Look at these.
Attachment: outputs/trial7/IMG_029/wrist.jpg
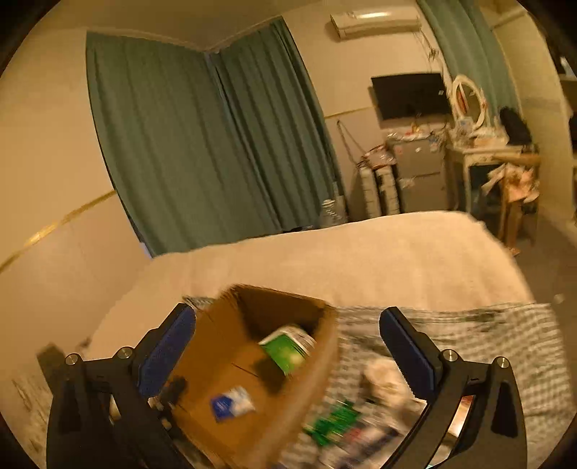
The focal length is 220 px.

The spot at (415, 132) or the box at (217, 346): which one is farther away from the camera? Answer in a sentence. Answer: Seen from the camera, of the spot at (415, 132) and the box at (217, 346) the further one is the spot at (415, 132).
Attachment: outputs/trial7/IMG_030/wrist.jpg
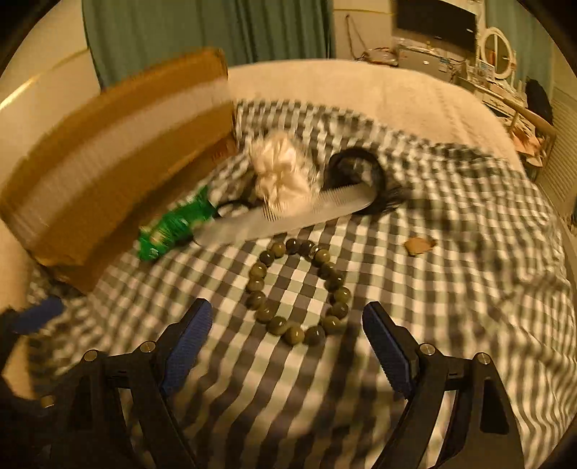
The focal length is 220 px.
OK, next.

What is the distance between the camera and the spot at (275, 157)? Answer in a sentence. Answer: The spot at (275, 157) appears at a camera distance of 19 cm.
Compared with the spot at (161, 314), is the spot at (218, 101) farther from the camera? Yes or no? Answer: yes
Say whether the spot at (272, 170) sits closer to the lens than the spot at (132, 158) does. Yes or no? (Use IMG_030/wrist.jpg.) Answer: no
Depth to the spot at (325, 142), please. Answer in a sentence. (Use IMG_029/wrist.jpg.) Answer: The spot at (325, 142) has a depth from the camera of 210 cm.
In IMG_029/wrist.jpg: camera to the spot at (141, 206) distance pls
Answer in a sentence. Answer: From where the picture was taken, the spot at (141, 206) is about 114 cm away.
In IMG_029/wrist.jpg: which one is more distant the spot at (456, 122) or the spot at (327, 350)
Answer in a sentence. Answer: Between the spot at (456, 122) and the spot at (327, 350), the object deeper in the scene is the spot at (456, 122).
